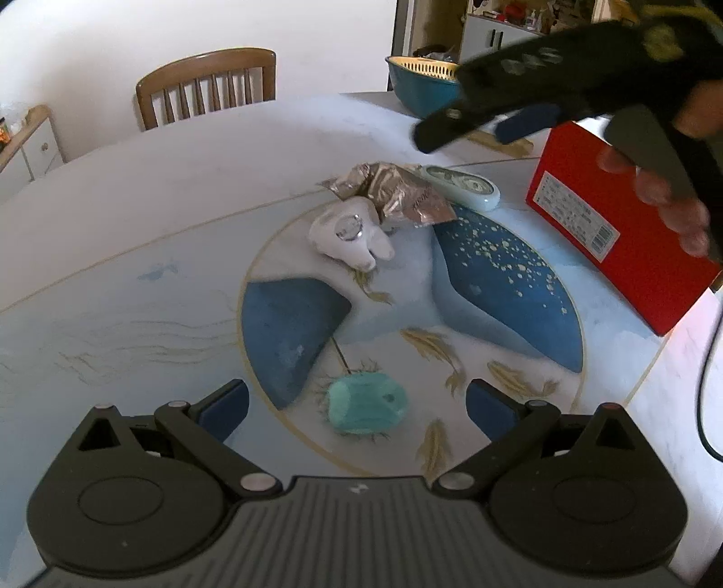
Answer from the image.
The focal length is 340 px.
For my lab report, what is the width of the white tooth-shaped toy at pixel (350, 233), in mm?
45 millimetres.
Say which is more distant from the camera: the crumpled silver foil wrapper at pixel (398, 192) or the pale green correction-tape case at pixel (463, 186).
The pale green correction-tape case.
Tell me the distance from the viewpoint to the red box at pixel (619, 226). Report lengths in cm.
23.3 centimetres.
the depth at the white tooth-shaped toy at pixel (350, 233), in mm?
225 millimetres.
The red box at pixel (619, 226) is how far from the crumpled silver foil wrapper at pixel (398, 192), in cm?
20.9 centimetres.
